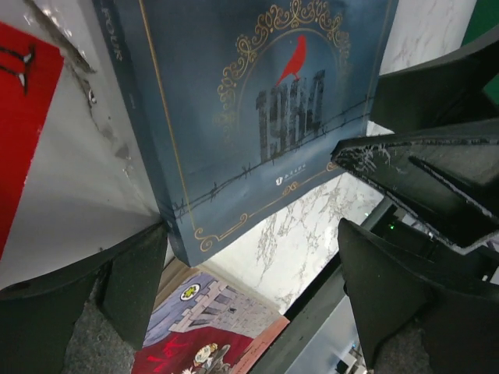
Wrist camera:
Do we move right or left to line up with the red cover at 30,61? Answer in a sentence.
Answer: In the photo, the red cover at 30,61 is found to the left of the gripper.
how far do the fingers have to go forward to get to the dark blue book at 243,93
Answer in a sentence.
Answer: The dark blue book lies ahead of the gripper tips, along the gripper axis, by 3.1 centimeters.
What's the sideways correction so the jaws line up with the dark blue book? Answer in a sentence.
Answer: Laterally, the dark blue book lies away from the gripper tips by 0.3 centimeters to the left.
